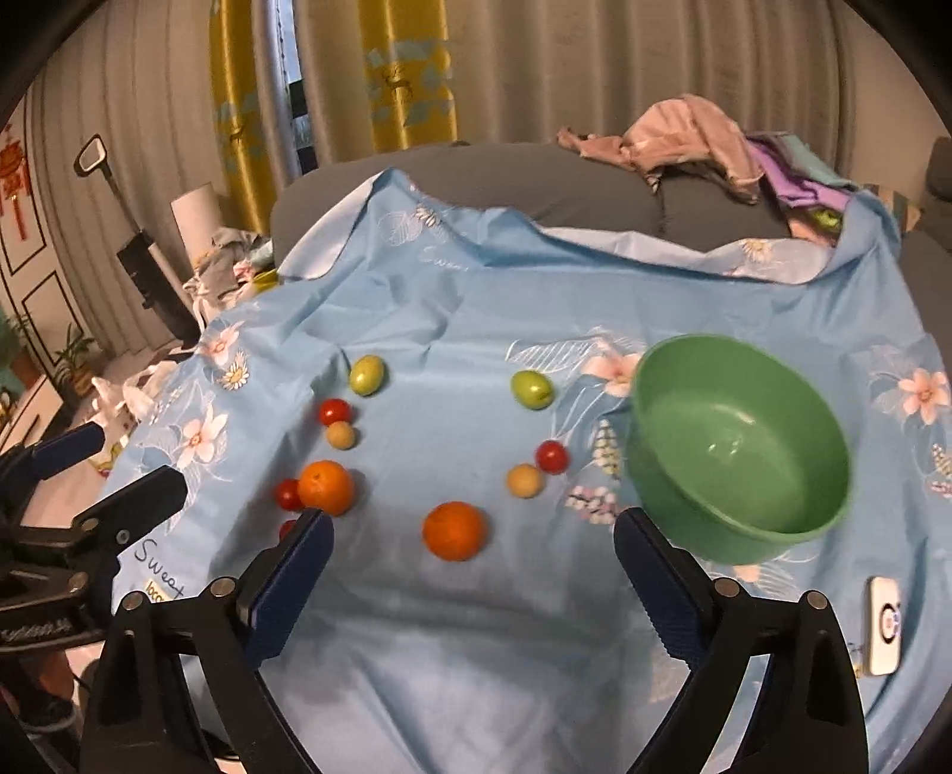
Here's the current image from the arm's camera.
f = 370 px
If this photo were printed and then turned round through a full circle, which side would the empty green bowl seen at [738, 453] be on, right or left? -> right
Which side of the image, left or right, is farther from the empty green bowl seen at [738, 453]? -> left
